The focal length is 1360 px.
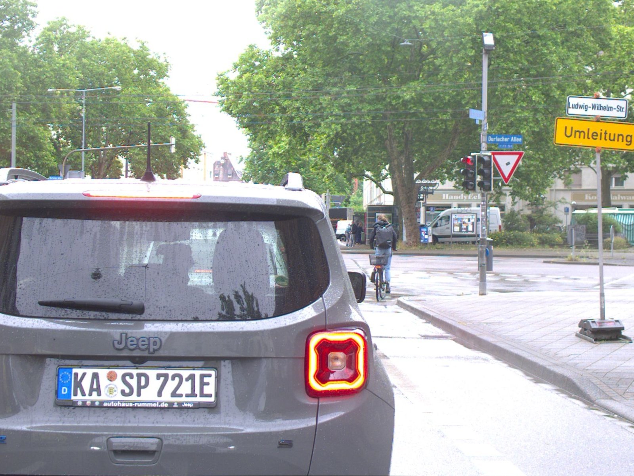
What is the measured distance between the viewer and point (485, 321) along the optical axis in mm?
20644

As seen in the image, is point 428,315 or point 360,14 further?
point 360,14

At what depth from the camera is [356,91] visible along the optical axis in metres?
70.9

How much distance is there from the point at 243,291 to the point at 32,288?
70 cm

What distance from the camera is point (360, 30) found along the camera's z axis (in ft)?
232

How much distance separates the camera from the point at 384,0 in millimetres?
71719

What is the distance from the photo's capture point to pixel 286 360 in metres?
4.40

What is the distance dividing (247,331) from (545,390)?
29.5ft

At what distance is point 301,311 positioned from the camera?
14.5 ft

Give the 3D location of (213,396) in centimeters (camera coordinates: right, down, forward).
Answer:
(-34, 51, 438)

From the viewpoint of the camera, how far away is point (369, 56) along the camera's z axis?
80.0 m

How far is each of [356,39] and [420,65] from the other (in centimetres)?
897

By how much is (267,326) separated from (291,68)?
72.8 m

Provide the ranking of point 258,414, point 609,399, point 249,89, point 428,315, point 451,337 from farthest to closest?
1. point 249,89
2. point 428,315
3. point 451,337
4. point 609,399
5. point 258,414

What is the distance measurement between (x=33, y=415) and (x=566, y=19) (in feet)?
233

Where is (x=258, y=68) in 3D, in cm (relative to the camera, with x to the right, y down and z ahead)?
(-334, -952, 7674)

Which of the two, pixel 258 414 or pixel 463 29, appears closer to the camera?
pixel 258 414

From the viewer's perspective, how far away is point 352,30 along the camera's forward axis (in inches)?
2788

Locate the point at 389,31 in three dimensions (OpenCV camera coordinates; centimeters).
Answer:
(376, -1066, 7054)

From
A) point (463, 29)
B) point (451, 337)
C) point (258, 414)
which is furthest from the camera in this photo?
point (463, 29)

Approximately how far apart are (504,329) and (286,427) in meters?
14.9

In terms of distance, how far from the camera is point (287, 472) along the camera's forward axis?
14.3 ft

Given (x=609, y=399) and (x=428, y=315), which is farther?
(x=428, y=315)
